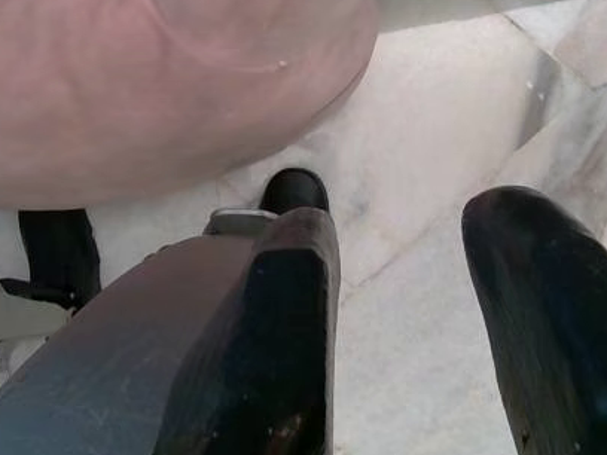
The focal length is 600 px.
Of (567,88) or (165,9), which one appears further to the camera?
(567,88)

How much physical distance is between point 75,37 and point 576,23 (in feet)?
1.720

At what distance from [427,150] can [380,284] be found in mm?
152

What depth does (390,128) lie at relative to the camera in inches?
24.57

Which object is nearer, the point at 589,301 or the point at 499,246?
the point at 589,301

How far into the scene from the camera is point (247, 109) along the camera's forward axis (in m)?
0.384

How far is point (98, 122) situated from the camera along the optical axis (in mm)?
369

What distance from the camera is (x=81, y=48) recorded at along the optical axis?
332mm

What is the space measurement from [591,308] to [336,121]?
1.872 feet

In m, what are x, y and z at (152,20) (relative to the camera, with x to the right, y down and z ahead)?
(-0.085, -0.117, 0.325)

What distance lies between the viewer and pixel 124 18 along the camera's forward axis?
0.322 metres

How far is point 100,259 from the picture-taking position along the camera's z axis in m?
0.657

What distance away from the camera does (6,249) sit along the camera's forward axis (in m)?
0.659

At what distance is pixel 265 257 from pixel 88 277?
0.586 metres

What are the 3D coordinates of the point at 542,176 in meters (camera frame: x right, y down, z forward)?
(0.260, -0.056, 0.636)

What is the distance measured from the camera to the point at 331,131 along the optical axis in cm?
62.3

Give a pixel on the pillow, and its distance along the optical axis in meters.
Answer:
(103,43), 0.332 meters

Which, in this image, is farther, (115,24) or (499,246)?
(115,24)
